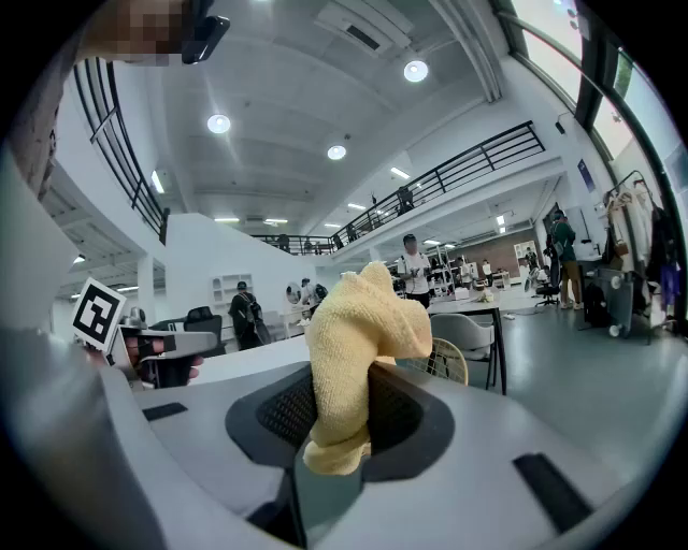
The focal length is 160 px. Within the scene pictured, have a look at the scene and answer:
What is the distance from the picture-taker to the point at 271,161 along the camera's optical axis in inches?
172.52

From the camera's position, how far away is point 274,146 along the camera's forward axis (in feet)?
12.961

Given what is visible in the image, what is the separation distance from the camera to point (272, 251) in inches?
162.99

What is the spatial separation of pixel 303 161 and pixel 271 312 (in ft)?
16.152

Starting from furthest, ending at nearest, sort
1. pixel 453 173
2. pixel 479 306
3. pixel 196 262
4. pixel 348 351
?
pixel 453 173, pixel 196 262, pixel 479 306, pixel 348 351

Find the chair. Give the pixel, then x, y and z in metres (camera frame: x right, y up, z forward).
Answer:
(459,342), at (0.736, -0.428, 0.867)

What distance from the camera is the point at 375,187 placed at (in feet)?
18.247

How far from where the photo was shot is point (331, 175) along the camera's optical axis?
18.501 ft

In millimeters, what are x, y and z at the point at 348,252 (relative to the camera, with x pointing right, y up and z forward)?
(148, 922, 6460)

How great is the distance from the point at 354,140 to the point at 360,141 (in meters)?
0.234

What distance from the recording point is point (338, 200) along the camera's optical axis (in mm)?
6123

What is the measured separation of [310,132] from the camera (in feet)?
12.646

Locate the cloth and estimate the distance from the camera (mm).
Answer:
(360, 345), 86 mm

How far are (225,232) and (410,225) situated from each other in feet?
15.966

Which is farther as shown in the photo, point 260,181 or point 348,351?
point 260,181

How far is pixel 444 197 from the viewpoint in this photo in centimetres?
339.9

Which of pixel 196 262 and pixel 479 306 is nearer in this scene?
pixel 479 306

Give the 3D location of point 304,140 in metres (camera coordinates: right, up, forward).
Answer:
(-1.252, 4.206, 4.043)

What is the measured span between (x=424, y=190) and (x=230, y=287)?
5590 millimetres
